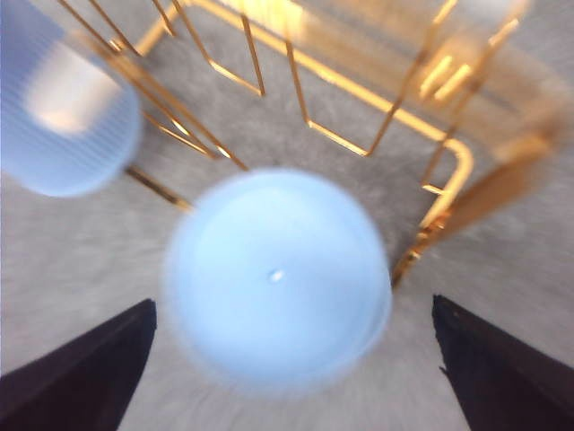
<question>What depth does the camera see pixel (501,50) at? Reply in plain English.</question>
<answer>Its depth is about 258 millimeters.</answer>
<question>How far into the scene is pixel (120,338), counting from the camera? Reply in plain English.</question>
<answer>The depth is 100 millimeters.</answer>
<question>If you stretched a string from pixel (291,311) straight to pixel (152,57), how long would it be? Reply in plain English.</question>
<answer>Estimated: 249 millimeters.</answer>
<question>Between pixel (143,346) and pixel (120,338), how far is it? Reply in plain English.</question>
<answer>Close to 13 millimeters.</answer>
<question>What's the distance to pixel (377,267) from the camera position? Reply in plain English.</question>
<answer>Around 101 millimeters.</answer>
